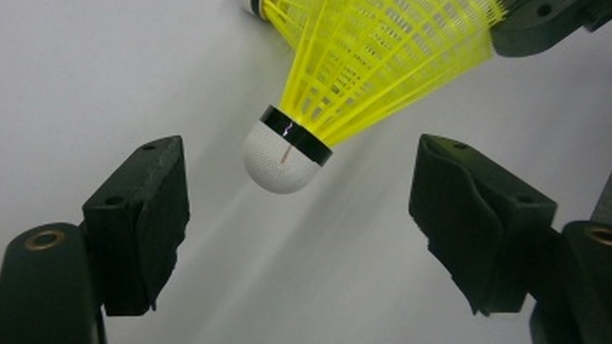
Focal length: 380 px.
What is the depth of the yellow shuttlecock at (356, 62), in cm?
10.9
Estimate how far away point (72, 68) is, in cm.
21.3
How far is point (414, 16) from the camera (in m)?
0.10
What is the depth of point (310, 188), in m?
0.21
